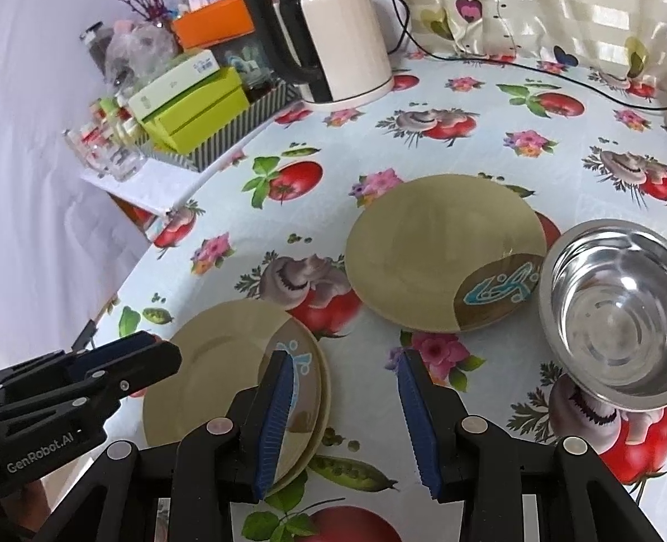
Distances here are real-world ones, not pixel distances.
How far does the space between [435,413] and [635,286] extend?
197 millimetres

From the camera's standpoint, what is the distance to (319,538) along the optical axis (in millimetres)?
157

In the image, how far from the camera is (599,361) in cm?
16.2

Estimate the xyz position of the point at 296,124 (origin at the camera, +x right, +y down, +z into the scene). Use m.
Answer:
(-0.054, -0.207, 0.456)

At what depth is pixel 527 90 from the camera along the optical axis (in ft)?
1.187

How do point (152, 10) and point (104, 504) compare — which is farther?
point (152, 10)

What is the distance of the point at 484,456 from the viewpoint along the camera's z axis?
2.54 inches

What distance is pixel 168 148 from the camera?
20.61 inches

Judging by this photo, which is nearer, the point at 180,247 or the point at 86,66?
the point at 180,247

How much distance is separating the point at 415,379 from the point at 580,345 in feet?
0.493

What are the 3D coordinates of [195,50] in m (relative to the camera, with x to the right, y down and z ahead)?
(-0.265, -0.420, 0.518)

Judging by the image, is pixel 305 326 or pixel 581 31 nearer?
pixel 305 326

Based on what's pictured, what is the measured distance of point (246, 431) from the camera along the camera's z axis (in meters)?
0.077

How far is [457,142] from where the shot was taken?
32.6cm

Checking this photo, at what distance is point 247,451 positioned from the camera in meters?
0.071

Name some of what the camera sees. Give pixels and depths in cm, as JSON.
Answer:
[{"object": "steel bowl", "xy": [623, 310], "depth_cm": 17.2}]

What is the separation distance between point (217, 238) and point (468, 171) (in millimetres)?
263

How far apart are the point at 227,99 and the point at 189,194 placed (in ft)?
0.551
